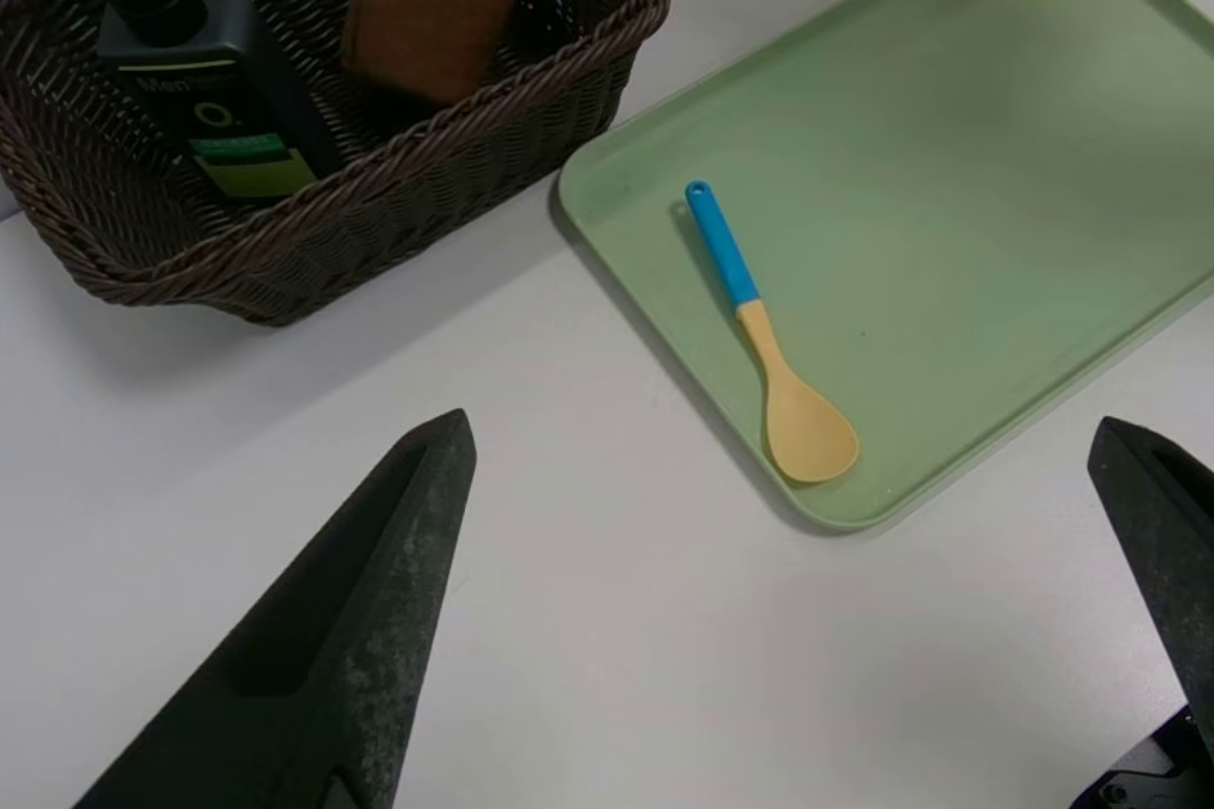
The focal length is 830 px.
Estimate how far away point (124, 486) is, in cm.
41.6
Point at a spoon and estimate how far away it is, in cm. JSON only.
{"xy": [807, 429], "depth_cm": 40.4}
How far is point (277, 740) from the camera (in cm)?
7.1
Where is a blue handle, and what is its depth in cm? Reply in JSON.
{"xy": [699, 195], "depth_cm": 43.9}
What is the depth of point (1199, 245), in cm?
44.1
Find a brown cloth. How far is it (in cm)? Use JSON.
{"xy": [419, 43], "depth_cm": 41.5}
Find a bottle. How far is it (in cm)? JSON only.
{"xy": [189, 49], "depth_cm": 35.7}
